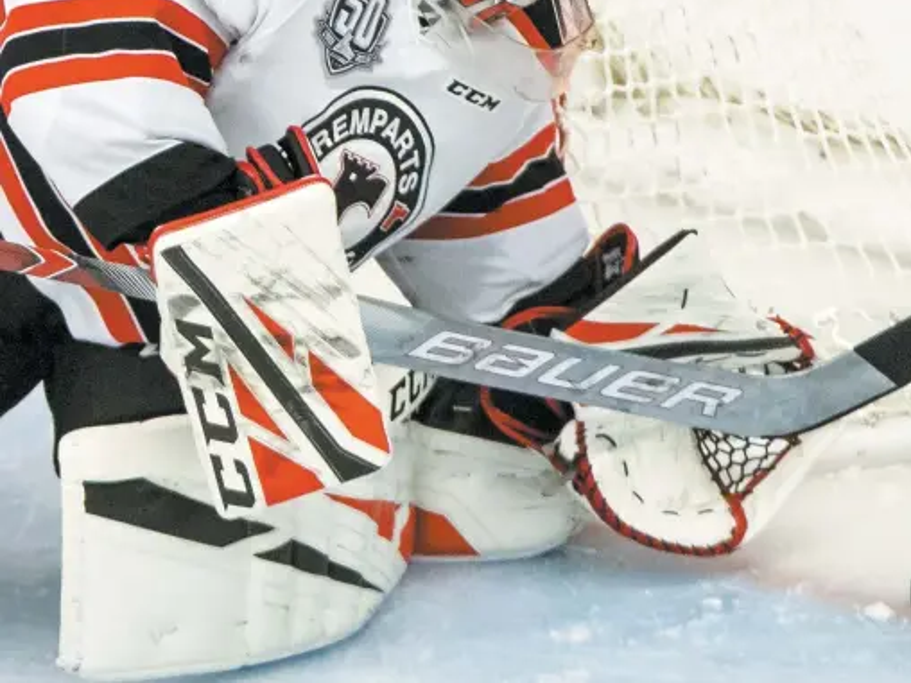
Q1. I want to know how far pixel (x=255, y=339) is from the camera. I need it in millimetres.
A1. Close to 2410 millimetres.

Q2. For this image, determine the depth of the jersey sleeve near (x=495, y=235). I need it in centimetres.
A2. About 295.4 centimetres.

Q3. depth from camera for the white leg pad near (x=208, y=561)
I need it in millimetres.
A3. Roughly 2591 millimetres from the viewpoint.

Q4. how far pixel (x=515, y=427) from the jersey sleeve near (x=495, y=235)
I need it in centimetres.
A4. Looks like 22.7 centimetres.

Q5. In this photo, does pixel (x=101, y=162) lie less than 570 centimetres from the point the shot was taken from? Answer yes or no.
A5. yes

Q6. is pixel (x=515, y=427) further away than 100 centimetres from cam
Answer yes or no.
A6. yes

